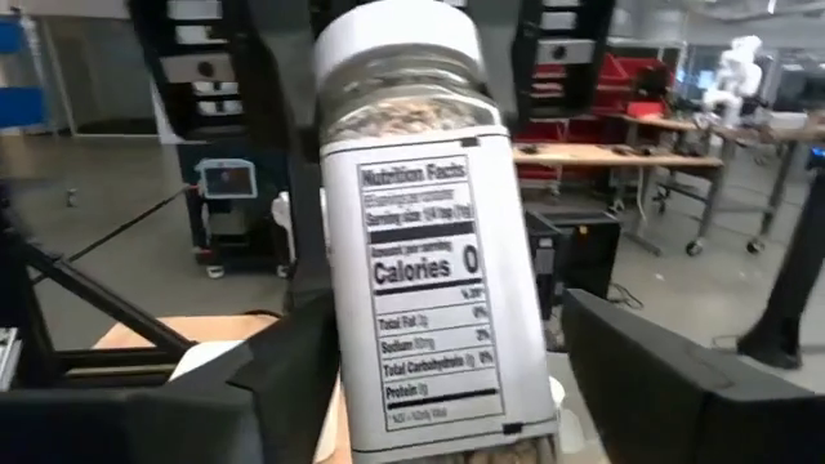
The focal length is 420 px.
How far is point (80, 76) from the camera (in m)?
4.733
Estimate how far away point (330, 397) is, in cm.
9.2
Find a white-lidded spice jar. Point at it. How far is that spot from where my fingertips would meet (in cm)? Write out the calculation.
Where the fingertips would meet: at (454, 305), depth ~ 10.9 cm
White-lidded spice jar: at (445, 366), depth ~ 8.5 cm
Forward = object depth - fingertip depth = 8.5 - 10.9 = -2.4 cm
Right of the fingertips ~ -0.4 cm
Down from the fingertips ~ 0.8 cm
Total distance = sqrt(forward**2 + right**2 + down**2) = sqrt((-2.4)**2 + (-0.4)**2 + 0.8**2) = 2.6 cm
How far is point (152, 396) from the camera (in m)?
0.039
